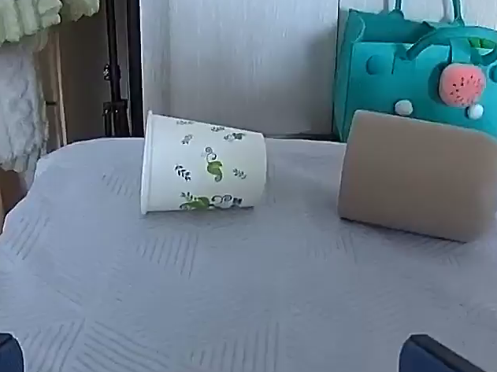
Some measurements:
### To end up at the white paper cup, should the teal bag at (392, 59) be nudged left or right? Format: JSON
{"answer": "left"}

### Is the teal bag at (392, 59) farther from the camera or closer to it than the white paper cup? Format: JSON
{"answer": "farther"}

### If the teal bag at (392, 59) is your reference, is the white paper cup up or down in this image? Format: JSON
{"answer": "down"}

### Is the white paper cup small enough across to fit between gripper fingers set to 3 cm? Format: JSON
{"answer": false}

